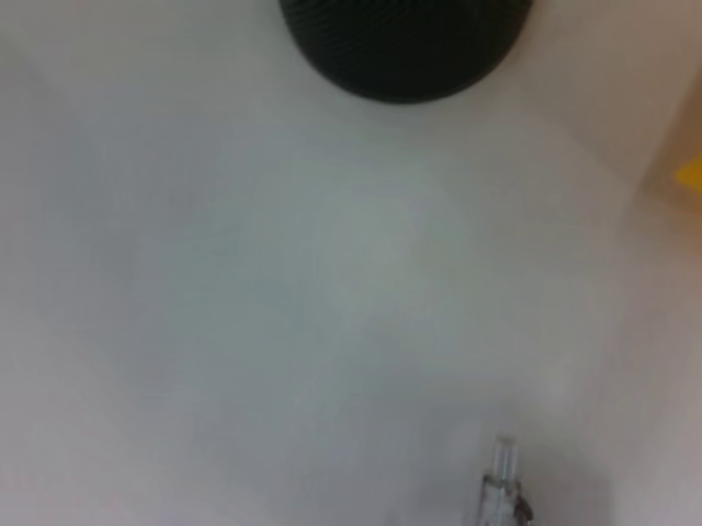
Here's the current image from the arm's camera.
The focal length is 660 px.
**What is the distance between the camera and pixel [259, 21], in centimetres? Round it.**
Approx. 22 cm

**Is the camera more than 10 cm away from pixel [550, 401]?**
Yes

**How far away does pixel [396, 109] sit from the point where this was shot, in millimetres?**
Approx. 213 mm

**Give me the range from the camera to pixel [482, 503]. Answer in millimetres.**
Approx. 193 mm

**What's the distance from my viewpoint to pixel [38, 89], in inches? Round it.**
Approx. 9 in

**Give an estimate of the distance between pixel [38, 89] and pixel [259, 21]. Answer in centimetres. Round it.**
Approx. 8 cm

